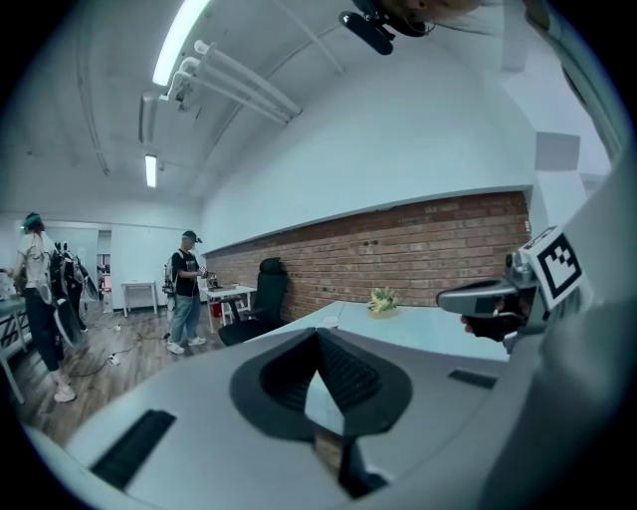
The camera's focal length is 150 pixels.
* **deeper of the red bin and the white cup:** the red bin
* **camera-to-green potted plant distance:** 75.9 cm
